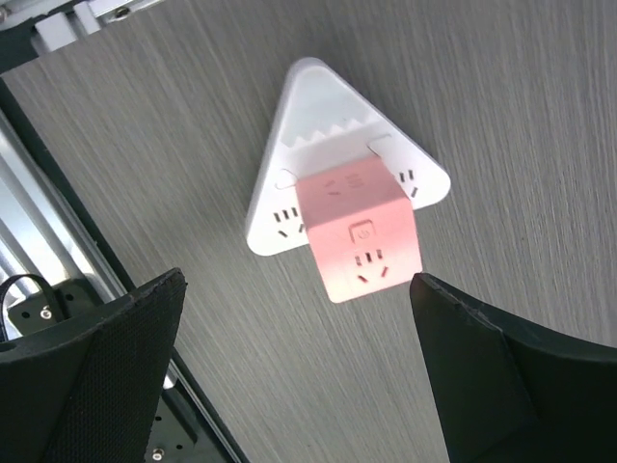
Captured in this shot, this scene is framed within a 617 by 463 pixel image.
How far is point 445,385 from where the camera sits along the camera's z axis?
114 mm

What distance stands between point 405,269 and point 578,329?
25.2 cm

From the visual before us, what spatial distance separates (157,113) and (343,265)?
0.17 metres

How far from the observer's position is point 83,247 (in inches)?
11.72

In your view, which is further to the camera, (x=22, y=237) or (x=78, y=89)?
(x=22, y=237)

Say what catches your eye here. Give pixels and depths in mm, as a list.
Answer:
- white triangular plate (289, 135): 233 mm
- pink cube (357, 231): 203 mm

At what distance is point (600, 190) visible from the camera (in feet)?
1.01

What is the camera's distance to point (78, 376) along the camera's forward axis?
7.8 centimetres

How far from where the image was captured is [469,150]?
0.954 feet

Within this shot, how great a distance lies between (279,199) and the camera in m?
0.25

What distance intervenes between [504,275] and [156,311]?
0.31 m

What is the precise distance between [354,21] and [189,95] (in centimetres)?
12.4

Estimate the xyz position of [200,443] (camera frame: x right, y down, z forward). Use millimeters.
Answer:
(-109, 209, 374)

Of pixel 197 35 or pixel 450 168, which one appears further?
pixel 450 168

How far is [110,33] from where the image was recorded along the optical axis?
0.812ft

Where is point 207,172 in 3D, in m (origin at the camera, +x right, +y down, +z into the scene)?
(-0.076, -0.046, 0.284)

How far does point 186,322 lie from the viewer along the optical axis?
327 millimetres

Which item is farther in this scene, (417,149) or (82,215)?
(82,215)
